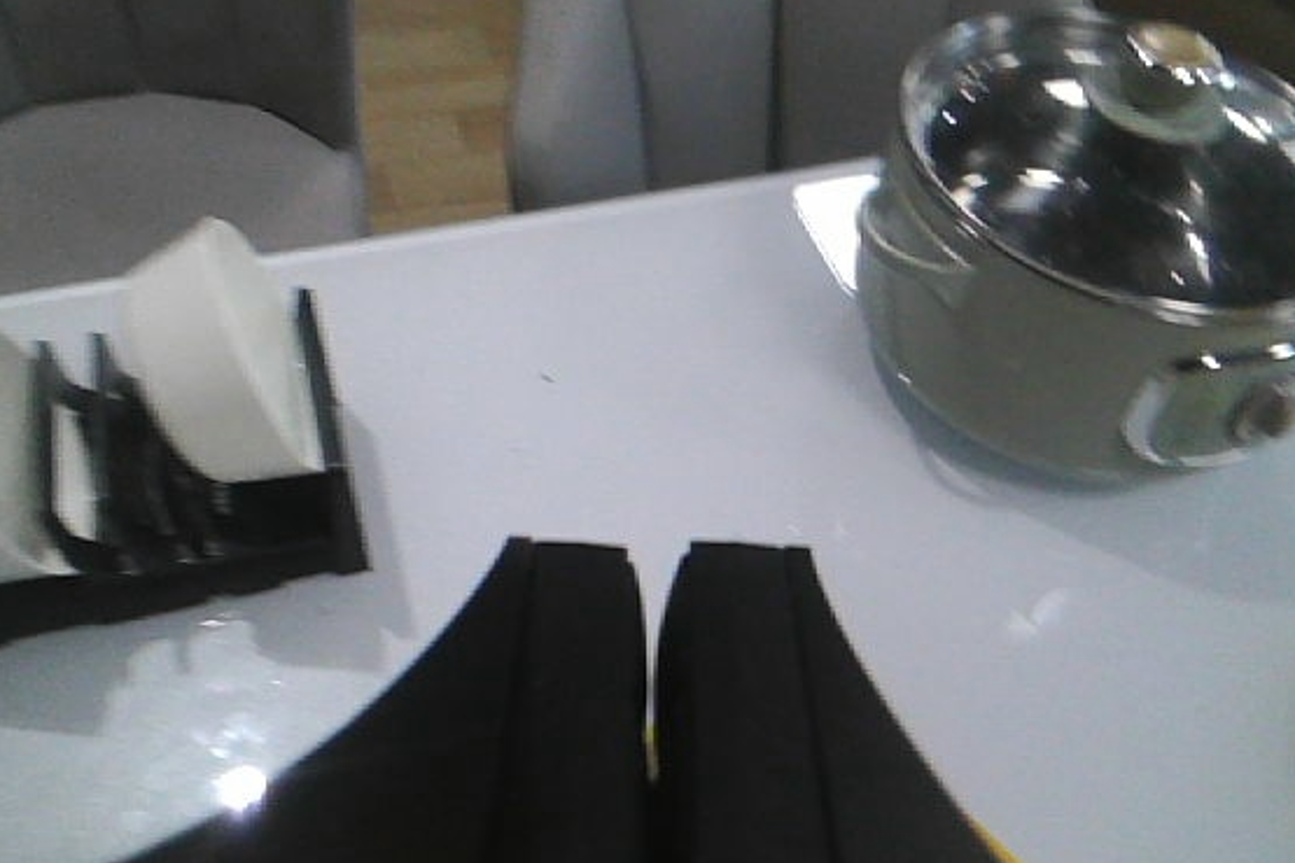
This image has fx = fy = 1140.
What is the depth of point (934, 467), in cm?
62.9
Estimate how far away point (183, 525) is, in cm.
53.8
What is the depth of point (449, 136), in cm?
206.9
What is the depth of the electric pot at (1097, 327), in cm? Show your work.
Real span ≈ 22.4 cm
Edges: (1041, 464), (1183, 29)
Apparent span = √((1183 − 1041)² + (464 − 29)²) = 458 px
Distance = focal length × real span / apparent span = 1140 × 22.4 / 458 = 55.8 cm
